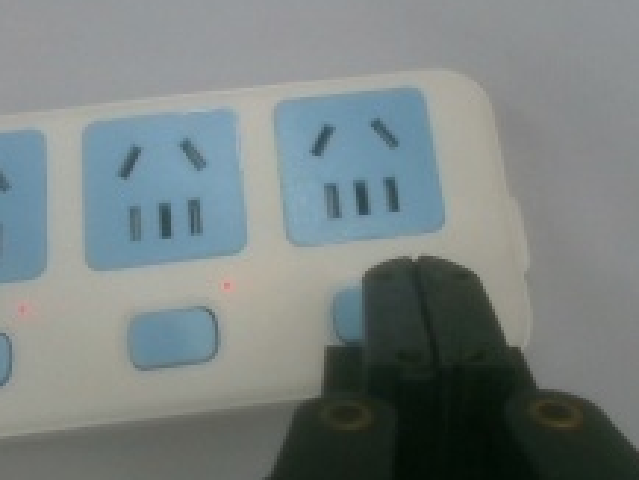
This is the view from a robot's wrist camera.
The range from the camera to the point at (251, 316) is 132 millimetres.
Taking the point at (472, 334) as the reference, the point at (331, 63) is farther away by 95 millimetres.
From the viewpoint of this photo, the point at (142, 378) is 129 millimetres away.
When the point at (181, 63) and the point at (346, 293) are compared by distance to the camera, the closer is the point at (346, 293).
